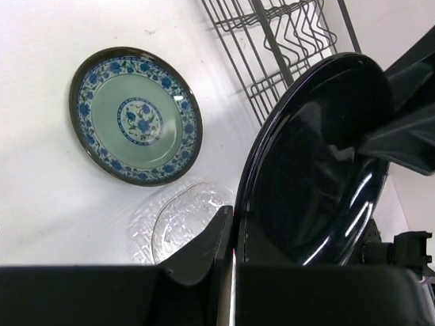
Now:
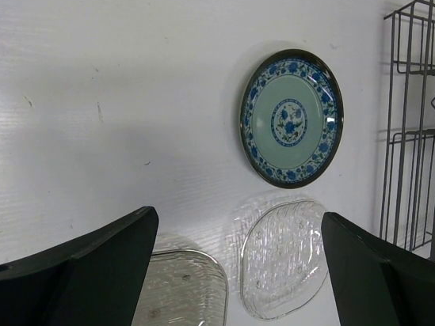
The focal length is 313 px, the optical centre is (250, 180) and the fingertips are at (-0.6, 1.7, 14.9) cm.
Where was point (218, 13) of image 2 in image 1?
out of view
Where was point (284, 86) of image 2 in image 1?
[115, 89]
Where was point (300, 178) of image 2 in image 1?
[179, 167]
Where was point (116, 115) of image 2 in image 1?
out of view
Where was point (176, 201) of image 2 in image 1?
[53, 250]
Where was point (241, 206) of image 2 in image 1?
[133, 220]
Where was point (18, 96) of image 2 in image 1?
out of view
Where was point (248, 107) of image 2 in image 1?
[86, 125]
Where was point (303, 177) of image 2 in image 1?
[181, 165]
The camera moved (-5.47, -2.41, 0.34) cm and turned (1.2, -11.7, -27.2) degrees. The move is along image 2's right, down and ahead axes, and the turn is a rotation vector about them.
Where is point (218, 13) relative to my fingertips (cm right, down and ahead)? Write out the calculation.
Same point in image 1: out of view, so can't triangulate
Depth by eye ≈ 28.9 cm
Right of the camera ≈ -3.0 cm
Down from the camera ≈ -15.6 cm
Offset = (right, down, depth) - fingertips = (-3.0, -15.6, 28.9) - (-0.6, 1.7, 14.9) = (-2.4, -17.3, 14.0) cm
Between the fingers? no
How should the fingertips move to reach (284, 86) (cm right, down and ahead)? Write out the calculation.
Same point in image 1: (115, 89)
Lens distortion: small
Corrected for the turn = (115, 89) rotated by (-1.2, 11.7, 27.2) degrees = (235, 66)
Parallax in x = 235 - 284 = -49 px
Pixels from centre = 235 - 250 = -15 px
Depth = (focal length · move right - pixels from centre · move ahead) / parallax = (313 · (-5.47) - (-15) · 0.34) / (-49) = (-1712.11 - (-5.1)) / (-49) = -1707.01 / (-49) = 34.8 cm
Right of the camera = (x - centre x) · depth / focal length = (284 - 250) · 34.8 / 313 = 3.8 cm
Down from the camera = (y - centre y) · depth / focal length = (86 - 180) · 34.8 / 313 = -10.5 cm
Offset = (right, down, depth) - fingertips = (3.8, -10.5, 34.8) - (-0.6, 1.7, 14.9) = (4.4, -12.2, 19.9) cm
Between the fingers? no
